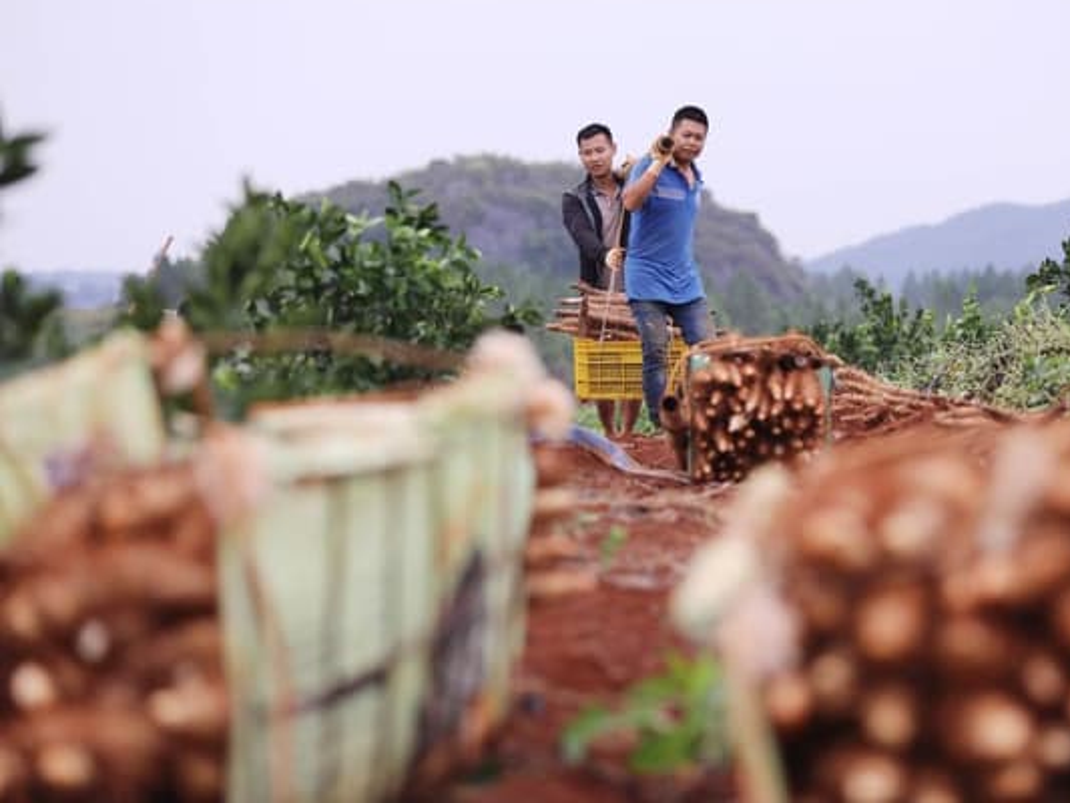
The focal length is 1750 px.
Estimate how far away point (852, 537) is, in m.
4.201
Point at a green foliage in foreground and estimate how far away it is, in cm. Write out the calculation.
Location: (661, 719)
Edge pixels: (563, 749), (721, 701)
Size in the image = √((721 − 563)² + (749 − 701)²) = 165 px
Real size ≈ 42.5 cm
Depth = focal length × real size ÷ size in the image = 1750 × 42.5 ÷ 165 = 450.8 cm
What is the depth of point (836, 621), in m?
4.219
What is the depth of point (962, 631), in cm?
417.8
